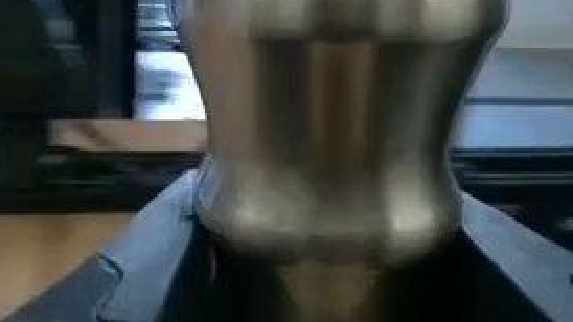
**Question:** distance camera point 88,53
**Answer:** 80.8 centimetres

**Question:** Distance between point 490,274 and point 111,256 please
**Answer:** 4.1 centimetres

**Question:** What's the z-distance of point 76,195 from the camera?
**Answer:** 60.0 centimetres

**Question:** How far is point 400,13 away from point 74,241?
**Answer:** 54.4 centimetres

**Question:** Looking at this photo, is point 74,241 farther from the camera than point 490,274? Return a boolean.
**Answer:** True

**Question:** How far does the camera sit from point 400,13?
**Answer:** 6.8 centimetres

**Question:** Tell me if point 283,306 is beyond 3 centimetres from the camera. Return a boolean.
**Answer:** True

